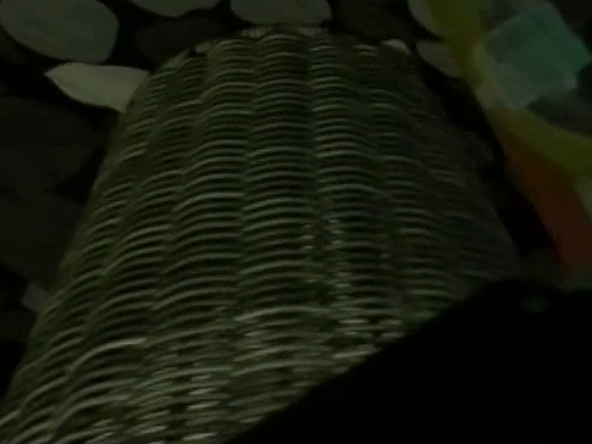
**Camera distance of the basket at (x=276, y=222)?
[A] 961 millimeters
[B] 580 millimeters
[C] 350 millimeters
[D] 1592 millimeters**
[C]

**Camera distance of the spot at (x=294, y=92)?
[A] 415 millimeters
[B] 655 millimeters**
[A]

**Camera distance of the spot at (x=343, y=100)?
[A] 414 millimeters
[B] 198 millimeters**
[A]

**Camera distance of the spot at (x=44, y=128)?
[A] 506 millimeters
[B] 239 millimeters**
[A]

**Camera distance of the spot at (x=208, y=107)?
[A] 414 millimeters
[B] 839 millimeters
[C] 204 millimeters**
[A]

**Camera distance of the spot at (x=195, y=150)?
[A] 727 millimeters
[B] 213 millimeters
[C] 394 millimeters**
[C]

